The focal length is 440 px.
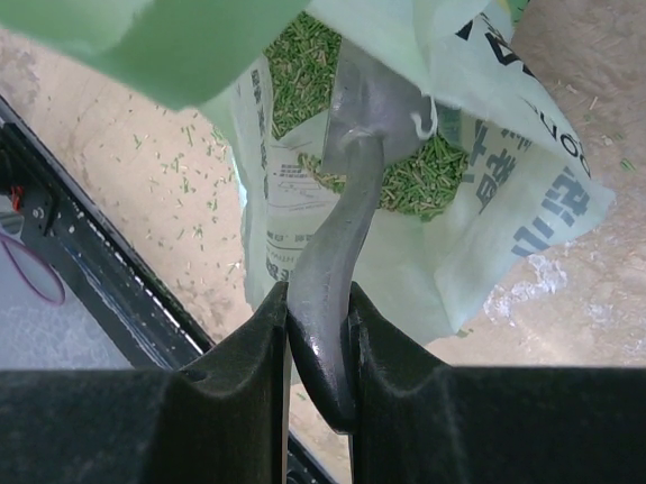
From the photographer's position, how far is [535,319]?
291 millimetres

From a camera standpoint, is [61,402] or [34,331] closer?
[61,402]

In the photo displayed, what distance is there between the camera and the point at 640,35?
0.745 feet

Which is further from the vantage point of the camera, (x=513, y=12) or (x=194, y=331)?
(x=194, y=331)

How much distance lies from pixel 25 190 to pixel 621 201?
629 mm

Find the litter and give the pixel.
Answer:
(433, 181)

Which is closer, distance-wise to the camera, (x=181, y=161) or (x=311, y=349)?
(x=311, y=349)

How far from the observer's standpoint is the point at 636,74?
0.232 metres

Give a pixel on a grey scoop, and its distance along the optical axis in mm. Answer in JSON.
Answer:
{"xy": [335, 292], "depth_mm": 112}

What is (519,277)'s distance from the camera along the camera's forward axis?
0.289 m

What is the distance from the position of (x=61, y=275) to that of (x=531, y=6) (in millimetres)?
586

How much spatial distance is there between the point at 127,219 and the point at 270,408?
462 millimetres

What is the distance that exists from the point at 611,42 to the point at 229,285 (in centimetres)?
34.6

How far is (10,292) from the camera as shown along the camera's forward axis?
2.146 feet

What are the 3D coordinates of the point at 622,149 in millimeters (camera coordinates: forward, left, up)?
(243, -167, 51)

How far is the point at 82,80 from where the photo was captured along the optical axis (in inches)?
18.11

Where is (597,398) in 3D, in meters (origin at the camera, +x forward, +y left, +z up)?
(0.033, -0.021, -0.012)

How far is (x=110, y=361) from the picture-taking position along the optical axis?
0.559m

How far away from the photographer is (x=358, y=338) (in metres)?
0.097
